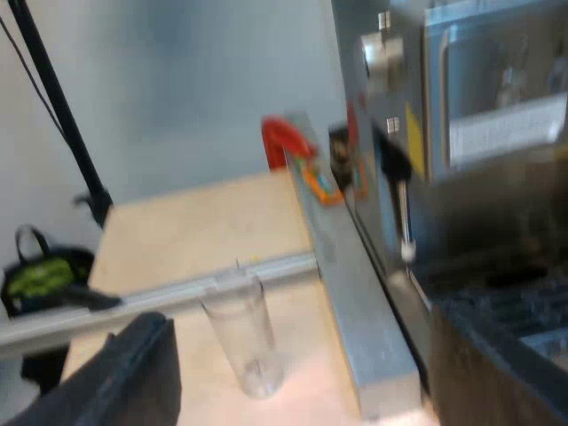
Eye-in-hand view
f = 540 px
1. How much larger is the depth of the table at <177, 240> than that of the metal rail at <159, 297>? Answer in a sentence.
Depth-wise, the table at <177, 240> exceeds the metal rail at <159, 297> by 0.136 metres.
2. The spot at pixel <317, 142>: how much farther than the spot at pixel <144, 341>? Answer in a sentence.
Behind the spot at pixel <144, 341>, at a greater camera distance, sits the spot at pixel <317, 142>, by 0.664 metres.
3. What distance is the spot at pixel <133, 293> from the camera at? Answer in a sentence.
The photo places the spot at pixel <133, 293> at a depth of 0.599 metres.
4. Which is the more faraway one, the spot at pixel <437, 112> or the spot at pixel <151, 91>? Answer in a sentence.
From the camera's viewpoint, the farther of the spot at pixel <437, 112> and the spot at pixel <151, 91> is the spot at pixel <151, 91>.
